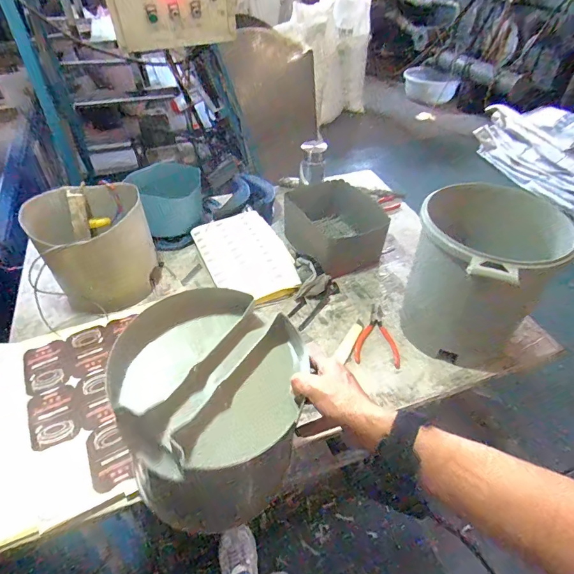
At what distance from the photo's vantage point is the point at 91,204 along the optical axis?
0.89 meters

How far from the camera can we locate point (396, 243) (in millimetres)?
1062

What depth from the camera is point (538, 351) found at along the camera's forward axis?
0.80 metres

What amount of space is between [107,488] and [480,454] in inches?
20.64

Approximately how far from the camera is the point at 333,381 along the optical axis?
0.39 m

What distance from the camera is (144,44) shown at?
4.557 ft

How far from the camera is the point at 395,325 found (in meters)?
0.82

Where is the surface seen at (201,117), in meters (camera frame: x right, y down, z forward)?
(-0.451, -0.901, 2.076)

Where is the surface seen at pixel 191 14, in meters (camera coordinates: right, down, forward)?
(-0.329, -0.939, 1.352)

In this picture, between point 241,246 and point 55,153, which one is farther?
point 55,153

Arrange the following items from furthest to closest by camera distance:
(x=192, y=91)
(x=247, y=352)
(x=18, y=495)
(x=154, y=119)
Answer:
(x=154, y=119), (x=192, y=91), (x=18, y=495), (x=247, y=352)

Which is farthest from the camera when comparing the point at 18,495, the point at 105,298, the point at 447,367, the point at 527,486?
the point at 105,298

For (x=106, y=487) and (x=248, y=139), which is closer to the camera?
(x=106, y=487)

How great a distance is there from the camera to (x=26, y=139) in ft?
5.56

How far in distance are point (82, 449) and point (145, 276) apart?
0.38m

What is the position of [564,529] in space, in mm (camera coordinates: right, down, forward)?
(184, 161, 261)

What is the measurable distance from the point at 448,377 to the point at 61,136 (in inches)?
73.12

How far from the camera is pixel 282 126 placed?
79.95 inches

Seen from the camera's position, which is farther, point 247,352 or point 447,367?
point 447,367

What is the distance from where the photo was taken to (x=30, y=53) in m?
1.54

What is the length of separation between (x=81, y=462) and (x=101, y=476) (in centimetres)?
4.3

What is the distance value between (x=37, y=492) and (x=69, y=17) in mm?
2469

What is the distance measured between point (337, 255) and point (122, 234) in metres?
0.48
